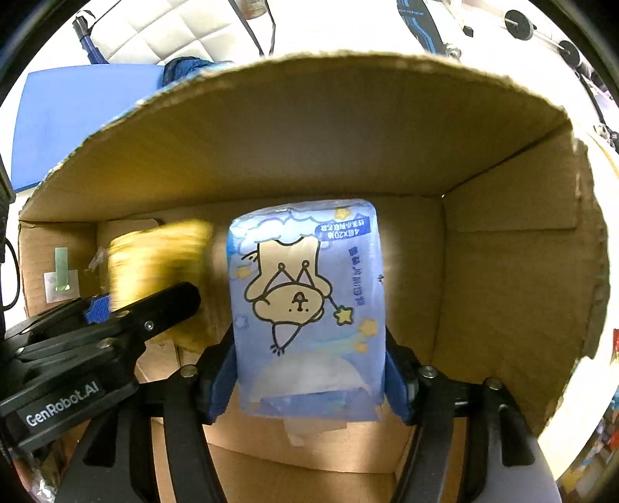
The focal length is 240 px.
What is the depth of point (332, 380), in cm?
7.6
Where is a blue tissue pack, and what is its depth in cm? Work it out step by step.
Location: (306, 264)
Edges: (232, 315), (384, 308)
Size in pixels = sqrt((384 - 232)^2 + (315 - 308)^2) = 152 px
True size: about 5.4 cm
Depth = focal length * true size / size in pixels = 240 * 5.4 / 152 = 8.5 cm
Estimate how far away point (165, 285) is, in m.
0.12
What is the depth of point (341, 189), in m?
0.12
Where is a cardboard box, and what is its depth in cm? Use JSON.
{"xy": [506, 278], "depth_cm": 7.2}
